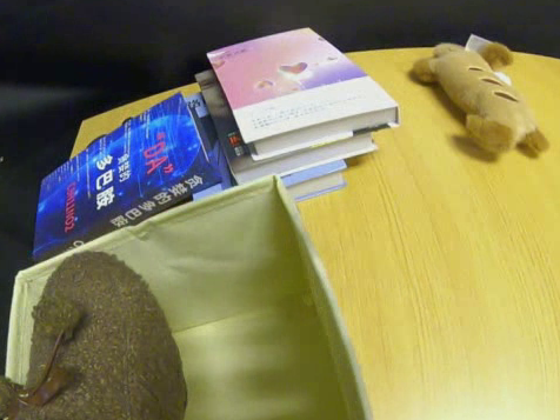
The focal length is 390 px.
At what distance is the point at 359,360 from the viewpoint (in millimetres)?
305

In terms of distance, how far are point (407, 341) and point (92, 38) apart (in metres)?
0.700

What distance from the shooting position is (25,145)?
0.734 metres

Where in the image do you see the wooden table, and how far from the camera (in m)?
(491, 326), 0.302 m

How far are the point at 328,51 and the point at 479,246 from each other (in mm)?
306

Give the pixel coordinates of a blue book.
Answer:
(119, 175)

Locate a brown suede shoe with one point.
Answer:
(97,361)

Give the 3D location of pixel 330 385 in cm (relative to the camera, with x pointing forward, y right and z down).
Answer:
(28.6, 4.9, 15.8)

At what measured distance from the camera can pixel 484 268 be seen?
1.114 ft

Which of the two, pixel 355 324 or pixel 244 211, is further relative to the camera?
pixel 355 324

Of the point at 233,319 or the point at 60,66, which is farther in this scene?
the point at 60,66

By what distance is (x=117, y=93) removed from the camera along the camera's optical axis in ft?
2.301

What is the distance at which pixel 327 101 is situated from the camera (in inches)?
14.91

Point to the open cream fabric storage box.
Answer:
[326, 350]

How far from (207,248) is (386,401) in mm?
205

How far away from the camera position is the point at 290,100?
1.284 ft

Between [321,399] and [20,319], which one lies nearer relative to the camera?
[20,319]

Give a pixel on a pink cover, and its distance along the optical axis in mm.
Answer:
(297, 97), 394 mm

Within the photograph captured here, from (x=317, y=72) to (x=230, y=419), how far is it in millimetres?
417

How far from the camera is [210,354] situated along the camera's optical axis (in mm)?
324

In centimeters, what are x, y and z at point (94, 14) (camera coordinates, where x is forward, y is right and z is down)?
(53.6, -26.9, -41.0)

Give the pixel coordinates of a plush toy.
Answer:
(479, 97)

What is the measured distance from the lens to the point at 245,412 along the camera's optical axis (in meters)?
0.284
